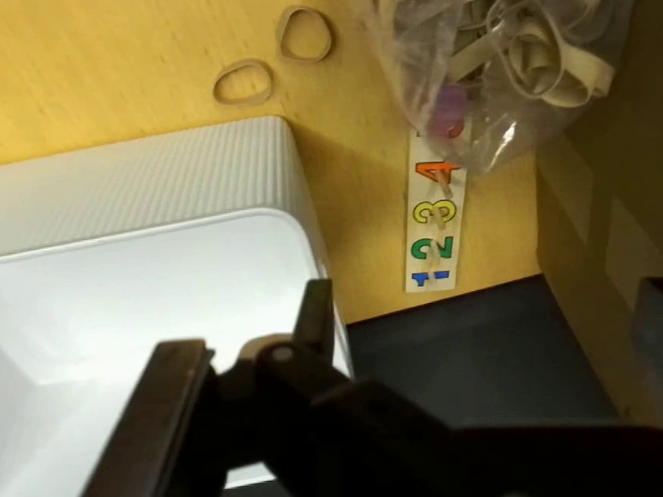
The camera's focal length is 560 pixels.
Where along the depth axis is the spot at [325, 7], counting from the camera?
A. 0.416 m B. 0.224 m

A

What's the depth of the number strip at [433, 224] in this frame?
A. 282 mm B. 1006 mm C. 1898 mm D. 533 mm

D

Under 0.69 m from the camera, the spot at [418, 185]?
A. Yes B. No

A

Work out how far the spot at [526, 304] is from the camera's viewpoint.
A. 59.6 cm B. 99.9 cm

A

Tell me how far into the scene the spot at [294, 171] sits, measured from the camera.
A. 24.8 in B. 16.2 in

B

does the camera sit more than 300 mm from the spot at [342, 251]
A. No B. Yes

B

